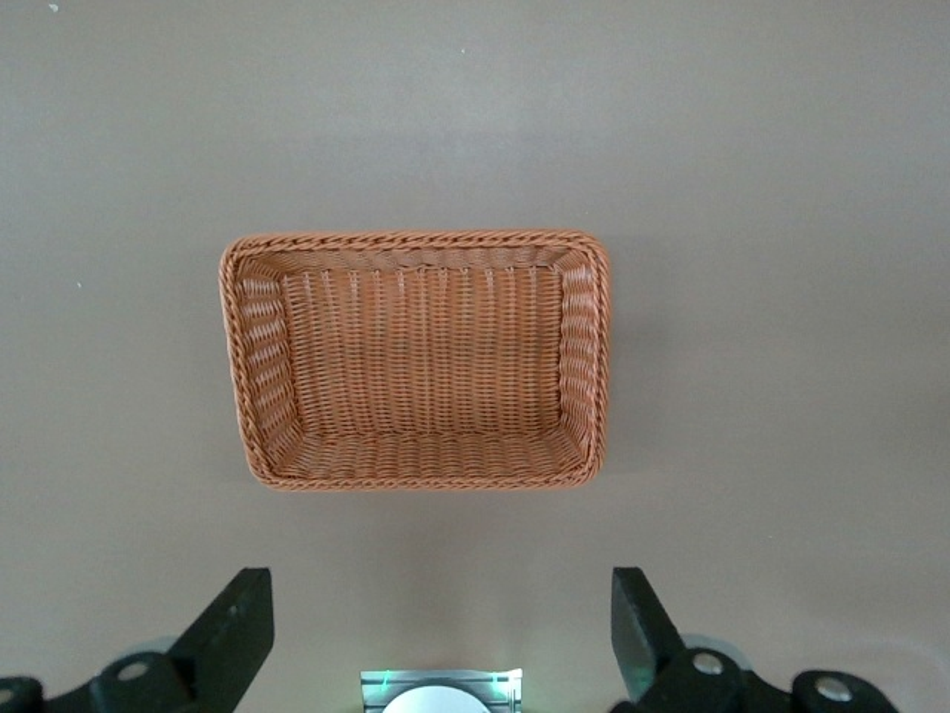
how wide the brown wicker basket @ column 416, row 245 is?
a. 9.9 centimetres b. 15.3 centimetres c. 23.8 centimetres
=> c.
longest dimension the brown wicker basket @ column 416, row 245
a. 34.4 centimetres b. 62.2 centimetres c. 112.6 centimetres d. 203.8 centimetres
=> a.
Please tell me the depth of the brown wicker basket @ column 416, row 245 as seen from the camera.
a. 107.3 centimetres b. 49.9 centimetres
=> b.
